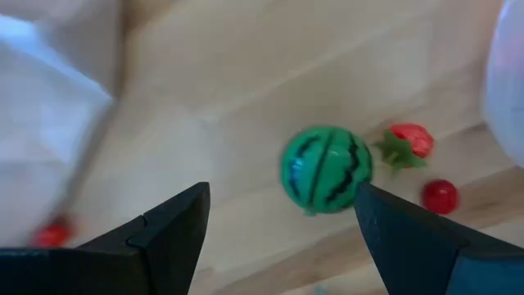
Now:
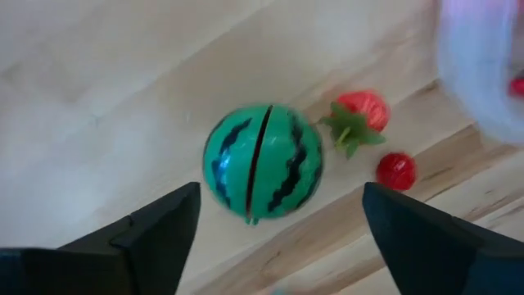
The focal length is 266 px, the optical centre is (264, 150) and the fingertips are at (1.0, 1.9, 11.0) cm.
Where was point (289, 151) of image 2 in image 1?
[346, 160]
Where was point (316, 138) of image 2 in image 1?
[367, 156]
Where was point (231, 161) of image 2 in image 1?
[302, 163]
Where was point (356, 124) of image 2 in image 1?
[402, 149]
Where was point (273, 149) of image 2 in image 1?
[335, 157]
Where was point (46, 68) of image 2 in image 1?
[182, 84]
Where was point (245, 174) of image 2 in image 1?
[311, 173]
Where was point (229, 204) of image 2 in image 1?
[297, 194]
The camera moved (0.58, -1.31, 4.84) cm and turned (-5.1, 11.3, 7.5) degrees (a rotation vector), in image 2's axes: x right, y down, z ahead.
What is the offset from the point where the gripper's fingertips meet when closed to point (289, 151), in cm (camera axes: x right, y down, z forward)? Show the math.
Match in image 1: (346, 160)
Lens distortion: small
Corrected for the turn = (346, 160) rotated by (5.1, -11.3, -7.5) degrees = (290, 129)
Parallax in y = 129 − 151 = -22 px
Pixels from centre = 129 − 150 = -21 px
Depth = (focal length × move down − pixels from centre × move ahead) ÷ parallax = (266 × (-1.31) − (-21) × 4.84) ÷ (-22) = (-348.46 − (-101.64)) ÷ (-22) = -246.82 ÷ (-22) = 11.2 cm
Right of the camera = (x − centre x) × depth ÷ focal length = (289 − 264) × 11.2 ÷ 266 = 1.1 cm
Down from the camera = (y − centre y) × depth ÷ focal length = (151 − 150) × 11.2 ÷ 266 = 0.0 cm
From the fingertips = (right, down, depth) − fingertips = (1.1, 0.0, 11.2) − (1.0, 1.9, 11.0) = (0.1, -1.9, 0.2) cm
Is that point where the fingertips would close? maybe
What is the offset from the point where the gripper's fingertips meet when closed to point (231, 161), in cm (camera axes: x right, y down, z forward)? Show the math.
Match in image 1: (302, 163)
Lens distortion: small
Corrected for the turn = (302, 163) rotated by (5.1, -11.3, -7.5) degrees = (249, 138)
Parallax in y = 138 − 161 = -23 px
Pixels from centre = 138 − 150 = -12 px
Depth = (focal length × move down − pixels from centre × move ahead) ÷ parallax = (266 × (-1.31) − (-12) × 4.84) ÷ (-23) = (-348.46 − (-58.08)) ÷ (-23) = -290.38 ÷ (-23) = 12.6 cm
Right of the camera = (x − centre x) × depth ÷ focal length = (231 − 264) × 12.6 ÷ 266 = -1.6 cm
Down from the camera = (y − centre y) × depth ÷ focal length = (161 − 150) × 12.6 ÷ 266 = 0.5 cm
From the fingertips = (right, down, depth) − fingertips = (-1.6, 0.5, 12.6) − (1.0, 1.9, 11.0) = (-2.6, -1.4, 1.6) cm
Is that point where the fingertips would close? no
